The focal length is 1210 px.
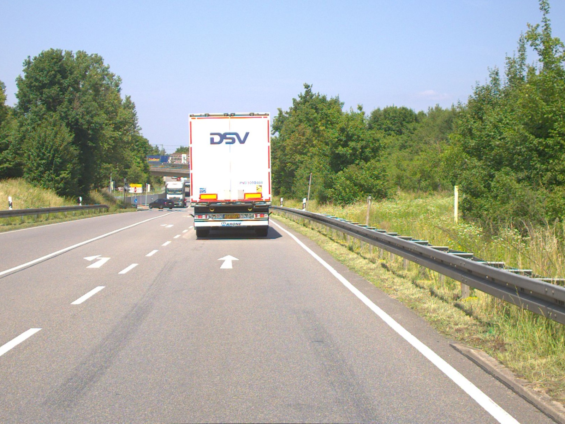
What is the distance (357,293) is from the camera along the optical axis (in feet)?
59.7

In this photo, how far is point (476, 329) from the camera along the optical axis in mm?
13103

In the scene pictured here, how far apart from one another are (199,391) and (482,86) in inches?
1237

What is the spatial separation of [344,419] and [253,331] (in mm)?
5055

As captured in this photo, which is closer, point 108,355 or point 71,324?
point 108,355

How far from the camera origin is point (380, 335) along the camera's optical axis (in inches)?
503

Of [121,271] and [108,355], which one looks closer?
[108,355]

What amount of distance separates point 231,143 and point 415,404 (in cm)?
2895

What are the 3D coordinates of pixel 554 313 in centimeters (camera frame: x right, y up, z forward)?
(233, -86, 1042)

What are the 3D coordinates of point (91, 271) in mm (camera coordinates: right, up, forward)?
(-3552, -1094, 22419)

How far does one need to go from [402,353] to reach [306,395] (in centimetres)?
247

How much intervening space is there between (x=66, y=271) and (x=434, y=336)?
36.0ft

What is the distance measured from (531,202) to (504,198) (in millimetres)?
3181

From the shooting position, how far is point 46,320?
13978mm

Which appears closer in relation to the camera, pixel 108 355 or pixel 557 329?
pixel 557 329

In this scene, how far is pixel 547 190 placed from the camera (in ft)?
87.6

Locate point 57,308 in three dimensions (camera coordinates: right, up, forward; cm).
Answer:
(-287, -122, 1540)

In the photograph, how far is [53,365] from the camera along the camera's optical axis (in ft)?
34.6

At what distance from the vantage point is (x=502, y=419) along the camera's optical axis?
26.9 feet

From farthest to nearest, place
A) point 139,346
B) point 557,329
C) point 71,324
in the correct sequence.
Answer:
point 71,324
point 139,346
point 557,329

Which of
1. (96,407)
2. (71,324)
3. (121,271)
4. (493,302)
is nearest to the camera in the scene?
(96,407)

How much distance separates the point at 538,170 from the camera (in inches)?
1081

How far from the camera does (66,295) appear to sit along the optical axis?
56.3ft
